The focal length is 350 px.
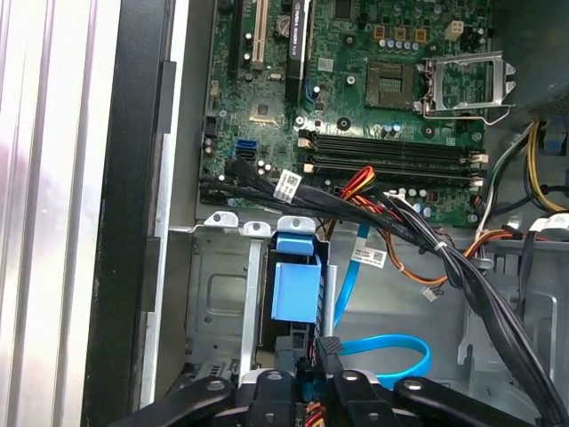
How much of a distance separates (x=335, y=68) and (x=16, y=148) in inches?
11.70

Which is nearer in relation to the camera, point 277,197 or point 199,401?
point 199,401

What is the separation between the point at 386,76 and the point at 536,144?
15.3cm

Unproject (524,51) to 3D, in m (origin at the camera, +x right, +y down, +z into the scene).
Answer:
(0.192, -0.132, 0.277)

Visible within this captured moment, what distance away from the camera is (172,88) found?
15.3 centimetres

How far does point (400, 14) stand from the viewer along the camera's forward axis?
0.313 meters

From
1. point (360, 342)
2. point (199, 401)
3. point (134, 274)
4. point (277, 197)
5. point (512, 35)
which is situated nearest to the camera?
point (199, 401)

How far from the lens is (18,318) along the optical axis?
313mm

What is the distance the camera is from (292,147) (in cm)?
30.5

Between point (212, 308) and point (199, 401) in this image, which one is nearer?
point (199, 401)

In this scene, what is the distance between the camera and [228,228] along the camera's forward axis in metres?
0.163

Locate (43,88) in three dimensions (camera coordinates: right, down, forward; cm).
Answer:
(-21.9, -11.8, 32.0)

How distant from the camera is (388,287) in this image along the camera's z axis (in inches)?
12.60

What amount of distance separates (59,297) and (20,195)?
3.91 inches

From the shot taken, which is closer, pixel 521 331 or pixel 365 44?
pixel 521 331

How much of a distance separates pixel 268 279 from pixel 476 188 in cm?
23.4

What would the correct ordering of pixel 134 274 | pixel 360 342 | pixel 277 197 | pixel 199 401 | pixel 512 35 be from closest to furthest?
pixel 199 401, pixel 134 274, pixel 360 342, pixel 277 197, pixel 512 35

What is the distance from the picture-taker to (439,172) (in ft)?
0.990

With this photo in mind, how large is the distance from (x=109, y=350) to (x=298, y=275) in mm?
85

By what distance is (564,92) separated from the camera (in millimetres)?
243

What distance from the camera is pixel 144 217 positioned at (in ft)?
0.478

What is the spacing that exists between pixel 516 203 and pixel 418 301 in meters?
0.124

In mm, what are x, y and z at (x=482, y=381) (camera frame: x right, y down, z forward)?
(166, 136, 291)
